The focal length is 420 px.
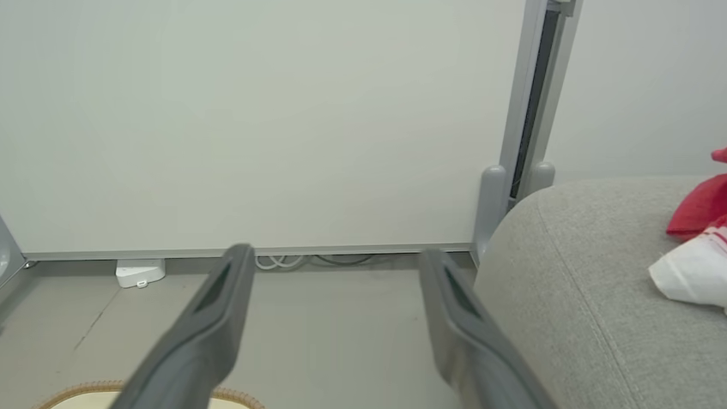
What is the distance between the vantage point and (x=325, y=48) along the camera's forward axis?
2.042 ft

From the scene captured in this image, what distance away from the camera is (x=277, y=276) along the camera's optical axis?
857 millimetres

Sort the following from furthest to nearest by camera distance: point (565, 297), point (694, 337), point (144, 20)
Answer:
point (144, 20)
point (565, 297)
point (694, 337)

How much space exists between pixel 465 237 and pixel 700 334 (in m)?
0.545

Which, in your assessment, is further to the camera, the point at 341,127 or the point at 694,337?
the point at 341,127

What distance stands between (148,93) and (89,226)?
1.034 ft

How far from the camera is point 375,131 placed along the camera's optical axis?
27.15 inches

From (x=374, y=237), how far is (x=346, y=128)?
22.2cm

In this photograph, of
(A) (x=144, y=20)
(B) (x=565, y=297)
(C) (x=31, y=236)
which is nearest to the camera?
(B) (x=565, y=297)

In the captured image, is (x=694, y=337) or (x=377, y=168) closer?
(x=694, y=337)

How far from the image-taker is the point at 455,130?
69.2 cm

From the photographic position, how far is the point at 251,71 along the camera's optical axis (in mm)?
636

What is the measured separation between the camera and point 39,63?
61.8 centimetres

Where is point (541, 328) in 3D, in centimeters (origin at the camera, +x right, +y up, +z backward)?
(14.3, -10.1, -33.8)

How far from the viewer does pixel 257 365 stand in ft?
2.172

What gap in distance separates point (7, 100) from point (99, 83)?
6.60 inches

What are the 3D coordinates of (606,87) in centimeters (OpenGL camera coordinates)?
(36.8, 17.8, -66.4)

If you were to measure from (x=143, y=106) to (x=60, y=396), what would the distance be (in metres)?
0.435

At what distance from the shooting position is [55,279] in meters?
0.852

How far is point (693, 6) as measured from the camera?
60.4 cm

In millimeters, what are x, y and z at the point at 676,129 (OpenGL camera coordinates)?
(505, 120, -700)

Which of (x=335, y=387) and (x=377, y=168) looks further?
(x=377, y=168)

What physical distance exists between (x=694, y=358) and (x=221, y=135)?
0.648m
